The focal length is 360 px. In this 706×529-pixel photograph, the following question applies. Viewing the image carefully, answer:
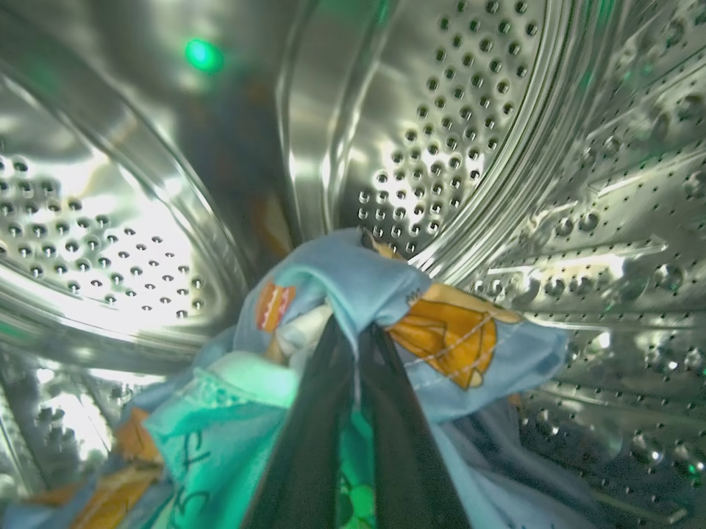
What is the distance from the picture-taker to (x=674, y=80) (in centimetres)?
19.0

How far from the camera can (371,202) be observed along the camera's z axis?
0.310 metres

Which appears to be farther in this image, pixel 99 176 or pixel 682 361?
pixel 99 176

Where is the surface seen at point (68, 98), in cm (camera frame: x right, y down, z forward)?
(-18.4, -10.8, 23.1)

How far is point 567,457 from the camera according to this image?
7.62 inches

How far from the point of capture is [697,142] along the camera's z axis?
0.588 ft

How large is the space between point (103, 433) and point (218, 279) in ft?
0.435

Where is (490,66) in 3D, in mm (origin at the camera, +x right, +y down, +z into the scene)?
(101, -146, 259)

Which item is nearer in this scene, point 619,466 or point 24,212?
point 619,466

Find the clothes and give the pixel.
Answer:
[367,294]

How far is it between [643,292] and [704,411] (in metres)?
0.065

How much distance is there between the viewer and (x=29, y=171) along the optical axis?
25.3 cm

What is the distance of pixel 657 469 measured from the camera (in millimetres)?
158

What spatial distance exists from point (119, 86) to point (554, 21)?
11.66 inches

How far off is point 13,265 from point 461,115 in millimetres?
367

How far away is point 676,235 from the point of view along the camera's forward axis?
185 mm

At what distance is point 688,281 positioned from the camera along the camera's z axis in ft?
0.578
